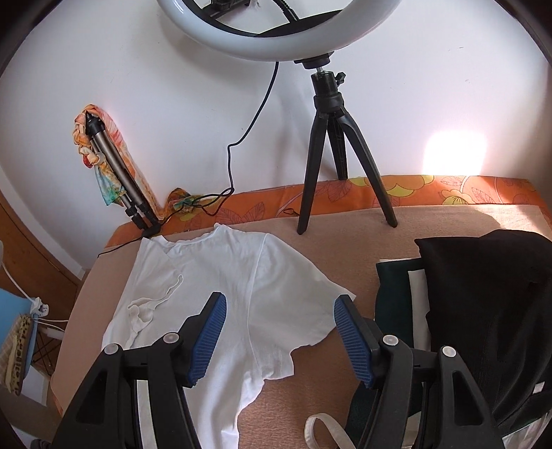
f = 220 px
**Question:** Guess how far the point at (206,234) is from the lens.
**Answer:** 36.2 cm.

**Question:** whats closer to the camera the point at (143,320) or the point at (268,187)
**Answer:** The point at (143,320).

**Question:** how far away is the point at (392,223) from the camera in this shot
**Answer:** 25.9 cm.

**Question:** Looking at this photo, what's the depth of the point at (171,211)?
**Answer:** 45.7 cm.

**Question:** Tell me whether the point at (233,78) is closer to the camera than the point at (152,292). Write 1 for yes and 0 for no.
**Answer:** 1

